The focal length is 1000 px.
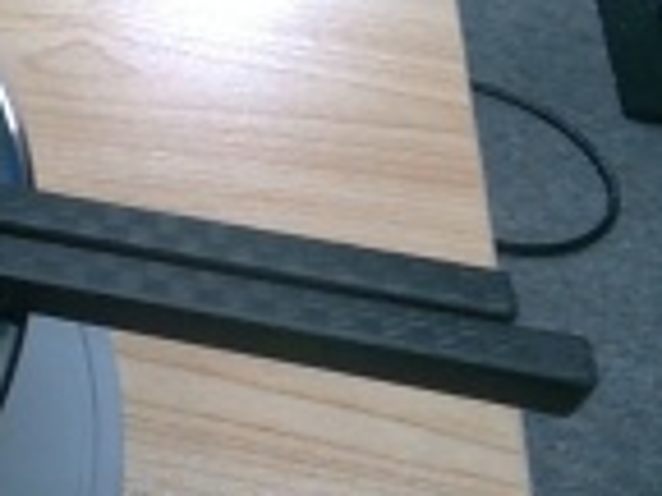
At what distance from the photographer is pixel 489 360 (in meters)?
0.086

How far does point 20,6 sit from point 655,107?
115.4 centimetres

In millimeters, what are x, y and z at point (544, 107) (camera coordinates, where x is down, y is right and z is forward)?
(-161, 240, 1244)

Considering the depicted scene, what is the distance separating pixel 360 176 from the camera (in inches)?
7.35

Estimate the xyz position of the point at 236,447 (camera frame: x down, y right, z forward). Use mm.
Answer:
(29, -14, 144)

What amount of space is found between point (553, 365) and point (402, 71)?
0.130 metres

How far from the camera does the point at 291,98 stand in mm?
195

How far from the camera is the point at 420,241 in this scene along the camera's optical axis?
18.0cm

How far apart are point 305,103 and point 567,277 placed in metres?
0.914

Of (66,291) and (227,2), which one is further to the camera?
(227,2)

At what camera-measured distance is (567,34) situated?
134.7 centimetres

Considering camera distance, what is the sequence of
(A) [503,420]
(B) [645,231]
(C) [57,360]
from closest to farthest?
(C) [57,360], (A) [503,420], (B) [645,231]

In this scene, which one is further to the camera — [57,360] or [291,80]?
[291,80]

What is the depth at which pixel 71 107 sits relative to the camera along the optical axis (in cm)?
17.9

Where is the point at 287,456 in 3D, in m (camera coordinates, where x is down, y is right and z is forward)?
(0.030, -0.007, 0.146)

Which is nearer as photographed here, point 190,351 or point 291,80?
point 190,351

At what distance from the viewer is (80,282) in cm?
8.3

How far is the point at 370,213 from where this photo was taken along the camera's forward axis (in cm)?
18.2

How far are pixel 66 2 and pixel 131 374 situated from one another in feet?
0.290

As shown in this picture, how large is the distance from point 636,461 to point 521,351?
92.1 centimetres

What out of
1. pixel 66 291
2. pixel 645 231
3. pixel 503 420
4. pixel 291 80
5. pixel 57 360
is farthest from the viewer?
pixel 645 231

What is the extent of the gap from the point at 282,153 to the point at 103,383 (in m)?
0.063

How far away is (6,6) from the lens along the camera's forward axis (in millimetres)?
192
